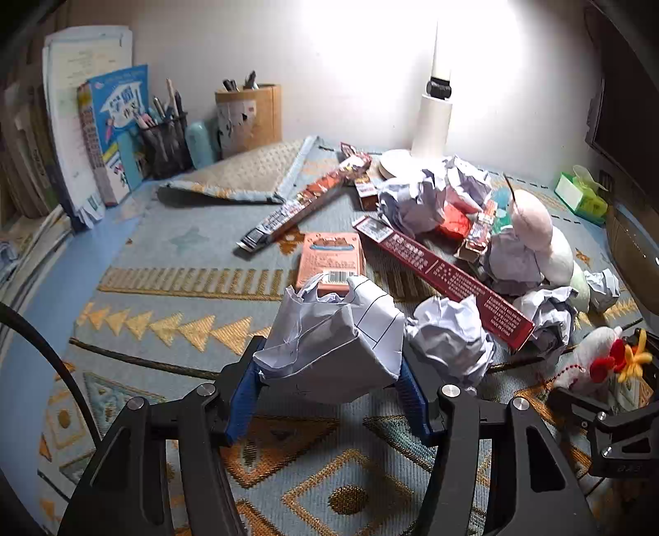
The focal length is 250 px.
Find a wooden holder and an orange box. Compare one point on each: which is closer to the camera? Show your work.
Wooden holder: at (251, 116), depth ≈ 27.1 cm
Orange box: at (330, 260), depth ≈ 17.0 cm
Compare the depths: 17.0 < 27.1
Closer: orange box
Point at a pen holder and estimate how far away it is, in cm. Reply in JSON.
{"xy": [165, 140], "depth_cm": 30.3}
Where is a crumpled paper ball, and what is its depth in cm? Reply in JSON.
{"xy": [330, 351], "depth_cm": 8.3}
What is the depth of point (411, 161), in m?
0.324
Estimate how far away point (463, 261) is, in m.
0.202
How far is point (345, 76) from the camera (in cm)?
30.2
